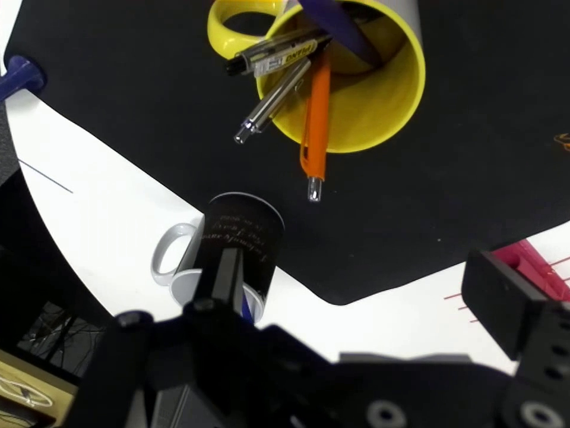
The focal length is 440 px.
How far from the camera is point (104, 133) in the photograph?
40.2cm

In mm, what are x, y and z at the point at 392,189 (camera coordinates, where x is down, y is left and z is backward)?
(-22, -94, -378)

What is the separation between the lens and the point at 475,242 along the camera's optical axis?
40.4 cm

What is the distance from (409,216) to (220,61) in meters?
0.21

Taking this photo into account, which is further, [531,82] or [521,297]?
[531,82]

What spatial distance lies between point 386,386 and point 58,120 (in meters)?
0.42

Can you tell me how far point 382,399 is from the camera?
77mm

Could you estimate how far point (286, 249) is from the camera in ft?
1.53

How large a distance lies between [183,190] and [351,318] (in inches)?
10.39

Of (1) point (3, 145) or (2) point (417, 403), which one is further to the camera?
(1) point (3, 145)

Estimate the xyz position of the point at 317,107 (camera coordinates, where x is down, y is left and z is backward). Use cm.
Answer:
(-5.8, -1.8, -23.5)

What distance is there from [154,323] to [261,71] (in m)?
0.13

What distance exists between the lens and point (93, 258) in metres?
0.57

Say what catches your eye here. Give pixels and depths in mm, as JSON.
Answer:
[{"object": "white mug", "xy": [373, 113], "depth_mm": 253}, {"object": "orange pen", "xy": [319, 119], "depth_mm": 233}, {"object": "black mat", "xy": [462, 196], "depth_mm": 369}, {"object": "lettering", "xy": [236, 227], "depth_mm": 387}, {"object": "silver pen", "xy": [273, 101], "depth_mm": 221}, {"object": "pink roll", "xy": [547, 274], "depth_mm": 400}]

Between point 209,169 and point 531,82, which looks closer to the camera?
point 531,82

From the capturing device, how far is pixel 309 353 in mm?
91

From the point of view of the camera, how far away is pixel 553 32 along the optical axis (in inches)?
10.55

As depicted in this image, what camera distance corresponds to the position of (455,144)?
335mm
